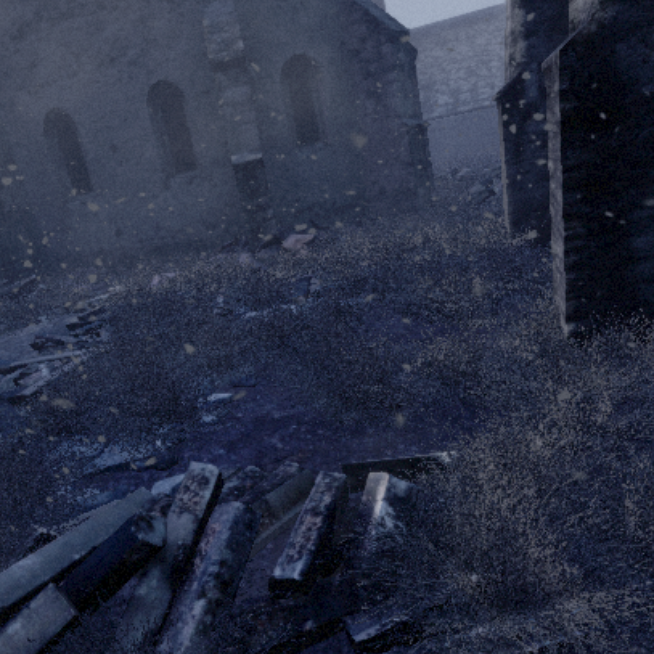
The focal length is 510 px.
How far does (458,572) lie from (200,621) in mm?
1064

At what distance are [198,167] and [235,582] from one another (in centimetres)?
1089

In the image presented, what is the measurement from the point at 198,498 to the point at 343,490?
0.75m

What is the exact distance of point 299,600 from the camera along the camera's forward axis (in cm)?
225

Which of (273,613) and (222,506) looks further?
(222,506)

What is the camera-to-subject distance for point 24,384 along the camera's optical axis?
5.58m

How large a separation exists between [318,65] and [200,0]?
276 centimetres

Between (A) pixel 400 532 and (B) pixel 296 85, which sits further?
(B) pixel 296 85

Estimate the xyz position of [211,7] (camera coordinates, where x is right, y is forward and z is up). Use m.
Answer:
(-2.33, 10.22, 6.26)

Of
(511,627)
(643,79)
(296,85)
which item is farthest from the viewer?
(296,85)

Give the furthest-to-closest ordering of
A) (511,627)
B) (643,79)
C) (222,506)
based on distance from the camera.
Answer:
(643,79)
(222,506)
(511,627)

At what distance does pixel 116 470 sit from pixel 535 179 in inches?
262

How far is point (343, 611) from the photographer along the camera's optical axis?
7.24 feet

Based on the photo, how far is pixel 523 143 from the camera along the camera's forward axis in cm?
751

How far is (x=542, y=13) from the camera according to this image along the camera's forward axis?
6989 millimetres

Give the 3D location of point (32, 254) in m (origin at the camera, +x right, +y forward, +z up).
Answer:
(-7.61, 12.50, 1.86)

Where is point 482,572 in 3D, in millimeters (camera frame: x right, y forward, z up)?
(609, 2106, -988)

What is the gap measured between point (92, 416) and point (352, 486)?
2.50 meters

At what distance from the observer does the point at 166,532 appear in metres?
2.20

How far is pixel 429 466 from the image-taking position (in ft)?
9.42

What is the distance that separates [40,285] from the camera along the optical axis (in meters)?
11.0

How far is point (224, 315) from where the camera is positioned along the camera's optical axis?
7.24m

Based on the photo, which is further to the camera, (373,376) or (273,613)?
(373,376)
